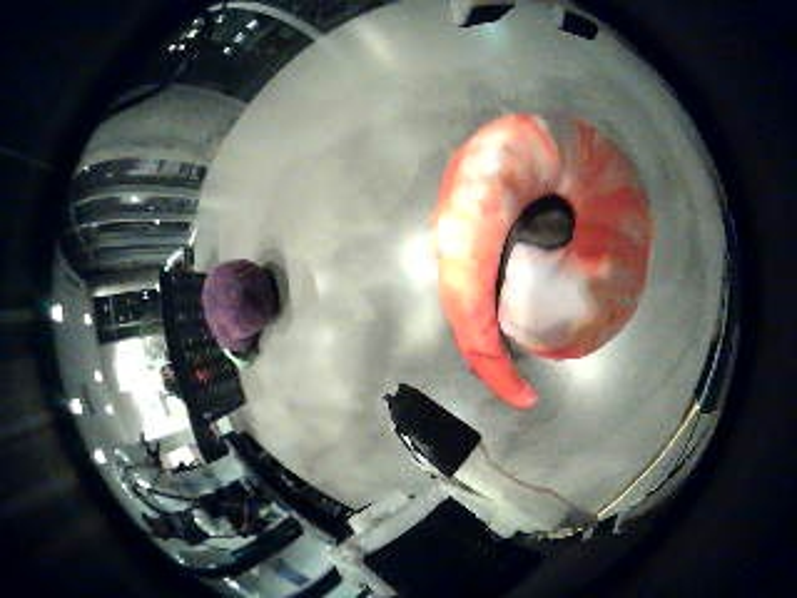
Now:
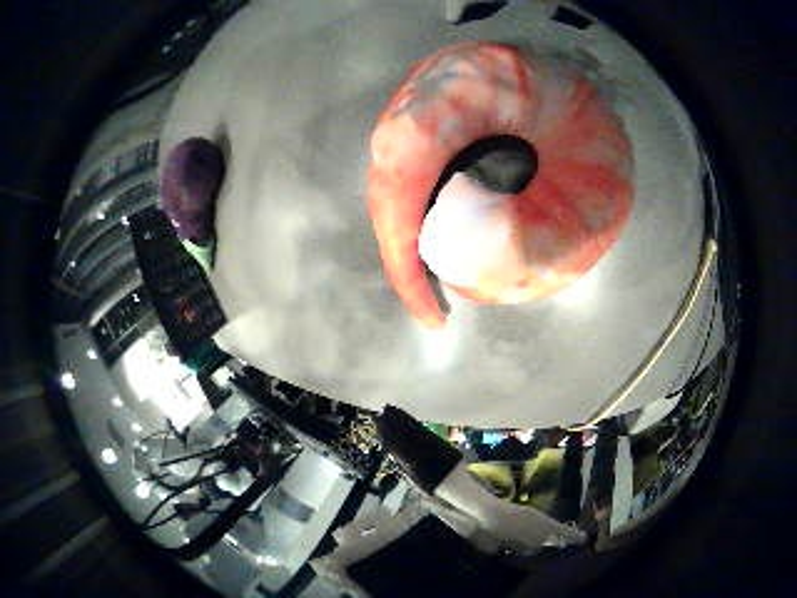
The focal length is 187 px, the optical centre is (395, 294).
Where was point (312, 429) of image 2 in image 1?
[320, 521]
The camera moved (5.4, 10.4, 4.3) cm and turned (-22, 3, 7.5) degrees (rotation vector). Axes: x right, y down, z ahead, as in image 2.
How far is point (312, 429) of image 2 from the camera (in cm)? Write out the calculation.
Match in image 1: (320, 521)
Lens distortion: too large to triangulate
Estimated depth ~ 30.7 cm
